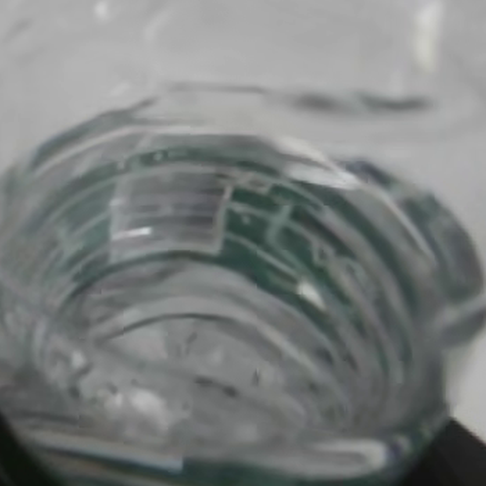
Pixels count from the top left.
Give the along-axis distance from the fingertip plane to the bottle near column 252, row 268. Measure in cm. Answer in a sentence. In the pointing direction, the distance still to close between the jaws and the bottle near column 252, row 268 is 7.3 cm.
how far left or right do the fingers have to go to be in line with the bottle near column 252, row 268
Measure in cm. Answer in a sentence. Relative to the jaws, the side-to-side position of the bottle near column 252, row 268 is 2.0 cm to the right.
